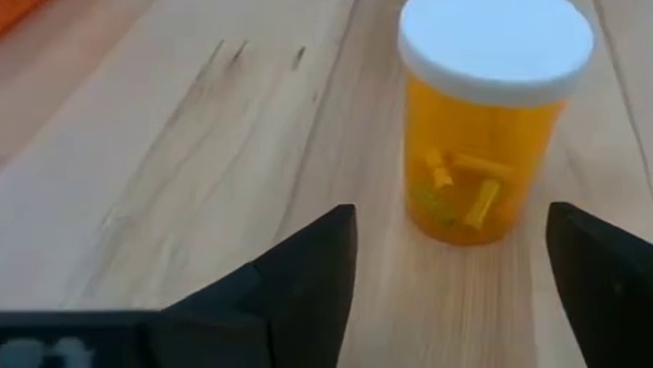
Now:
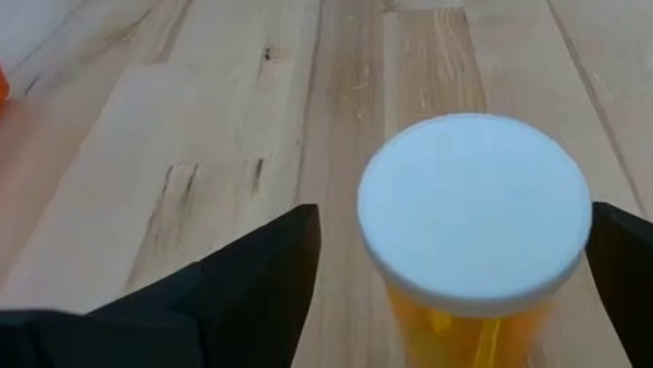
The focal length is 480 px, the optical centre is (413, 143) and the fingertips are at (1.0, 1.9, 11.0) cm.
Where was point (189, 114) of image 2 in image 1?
[245, 4]
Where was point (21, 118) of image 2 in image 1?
out of view
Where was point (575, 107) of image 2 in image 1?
[595, 62]
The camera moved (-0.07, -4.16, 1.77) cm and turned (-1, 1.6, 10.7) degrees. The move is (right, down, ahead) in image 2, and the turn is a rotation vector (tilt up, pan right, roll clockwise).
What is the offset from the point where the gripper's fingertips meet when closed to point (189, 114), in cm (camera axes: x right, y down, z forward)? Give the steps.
Same point in image 1: (245, 4)
Lens distortion: small
Without the rotation = (245, 4) rotated by (1, -1.6, -10.7) degrees = (205, 29)
Parallax in y = 29 − 114 = -85 px
Pixels from centre = 29 − 143 = -114 px
Depth = (focal length × move down − pixels from centre × move ahead) / parallax = (480 × (-4.16) − (-114) × 1.77) / (-85) = (-1996.8 − (-201.78)) / (-85) = -1795.02 / (-85) = 21.1 cm
Right of the camera = (x − centre x) × depth / focal length = (189 − 413) × 21.1 / 480 = -9.8 cm
Down from the camera = (y − centre y) × depth / focal length = (114 − 143) × 21.1 / 480 = -1.3 cm
From the fingertips = (right, down, depth) − fingertips = (-9.8, -1.3, 21.1) − (1.0, 1.9, 11.0) = (-10.8, -3.2, 10.1) cm
Would the fingertips close on that exact spot? no
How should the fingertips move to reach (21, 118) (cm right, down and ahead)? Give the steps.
Same point in image 1: out of view, so can't triangulate
Depth ≈ 21.7 cm
Right of the camera ≈ -18.0 cm
Down from the camera ≈ -1.1 cm
From the fingertips = (right, down, depth) − fingertips = (-18.0, -1.1, 21.7) − (1.0, 1.9, 11.0) = (-19.0, -3.0, 10.7) cm
Would the fingertips close on that exact spot? no
